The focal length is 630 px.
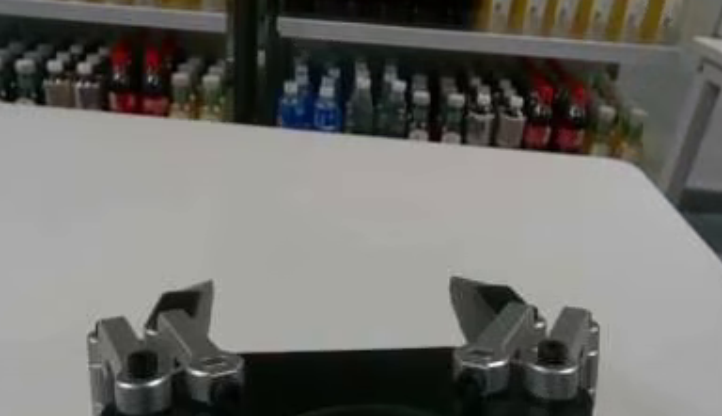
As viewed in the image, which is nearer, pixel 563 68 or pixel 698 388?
pixel 698 388

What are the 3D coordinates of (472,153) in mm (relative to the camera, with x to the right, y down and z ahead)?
(106, -52, 597)

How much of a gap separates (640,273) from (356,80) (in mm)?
1050

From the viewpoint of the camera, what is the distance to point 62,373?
0.310 meters

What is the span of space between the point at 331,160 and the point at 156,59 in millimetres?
989

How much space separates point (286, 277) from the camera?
1.309 ft

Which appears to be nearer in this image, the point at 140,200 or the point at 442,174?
the point at 140,200

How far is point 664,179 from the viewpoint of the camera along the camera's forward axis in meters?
1.311

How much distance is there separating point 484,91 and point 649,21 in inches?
14.92

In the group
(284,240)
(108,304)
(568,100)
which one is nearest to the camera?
(108,304)

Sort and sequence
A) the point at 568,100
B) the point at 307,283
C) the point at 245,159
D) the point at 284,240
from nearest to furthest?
1. the point at 307,283
2. the point at 284,240
3. the point at 245,159
4. the point at 568,100

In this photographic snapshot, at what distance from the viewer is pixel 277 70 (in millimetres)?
1421

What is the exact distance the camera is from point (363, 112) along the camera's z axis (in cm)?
141.7

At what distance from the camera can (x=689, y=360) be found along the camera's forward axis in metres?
0.364

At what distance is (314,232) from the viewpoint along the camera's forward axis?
0.448 metres

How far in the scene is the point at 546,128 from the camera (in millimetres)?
1437

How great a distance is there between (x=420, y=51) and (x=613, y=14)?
47.0 cm

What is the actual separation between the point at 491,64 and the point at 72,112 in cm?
121.3

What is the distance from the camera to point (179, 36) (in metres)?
1.535

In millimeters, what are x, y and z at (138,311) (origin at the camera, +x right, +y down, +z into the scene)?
(-128, 59, 357)

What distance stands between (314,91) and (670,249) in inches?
43.82

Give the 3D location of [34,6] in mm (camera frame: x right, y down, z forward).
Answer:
(-690, -425, 1292)

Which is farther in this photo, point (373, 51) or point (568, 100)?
point (373, 51)
